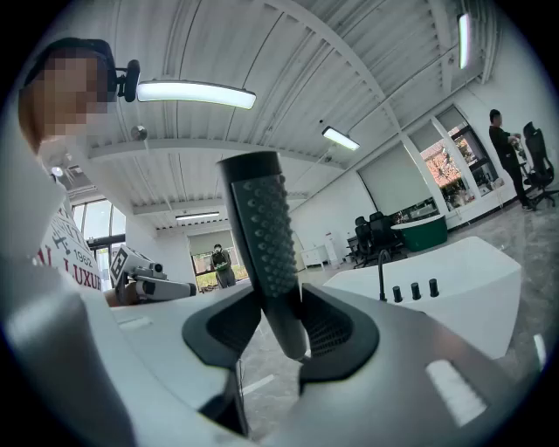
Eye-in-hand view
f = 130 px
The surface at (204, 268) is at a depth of 4.1 metres.
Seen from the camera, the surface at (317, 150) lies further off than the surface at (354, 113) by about 0.9 metres.
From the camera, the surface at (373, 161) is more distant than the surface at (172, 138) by 1.8 metres.
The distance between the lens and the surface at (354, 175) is 3.6 metres.
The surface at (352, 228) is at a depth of 3.8 metres.
